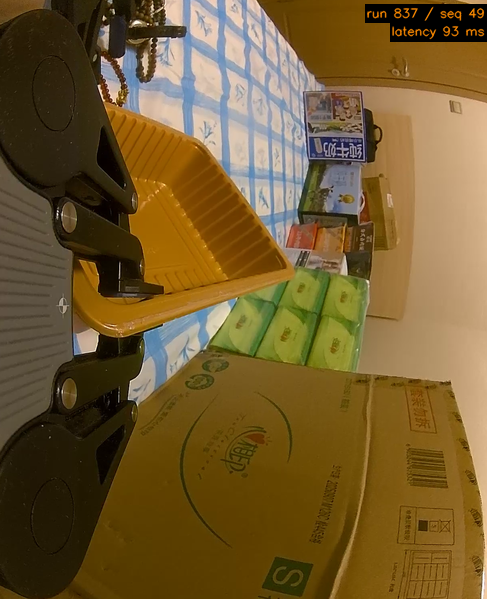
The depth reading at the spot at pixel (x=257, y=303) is 0.58 m.
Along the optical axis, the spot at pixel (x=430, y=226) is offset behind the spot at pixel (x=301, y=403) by 1.27 m.
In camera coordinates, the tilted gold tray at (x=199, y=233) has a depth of 0.35 m.
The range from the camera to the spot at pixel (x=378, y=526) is 0.17 m.
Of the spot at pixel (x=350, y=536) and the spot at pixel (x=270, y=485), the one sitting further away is the spot at pixel (x=270, y=485).
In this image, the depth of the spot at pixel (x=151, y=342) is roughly 0.36 m.
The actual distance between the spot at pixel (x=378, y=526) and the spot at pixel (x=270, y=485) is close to 0.10 m.
